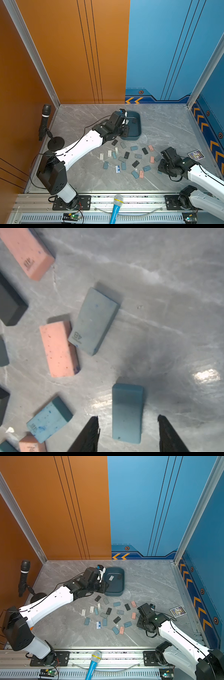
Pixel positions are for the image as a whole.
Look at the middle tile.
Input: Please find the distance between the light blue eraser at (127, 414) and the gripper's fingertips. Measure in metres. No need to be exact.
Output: ~0.02 metres
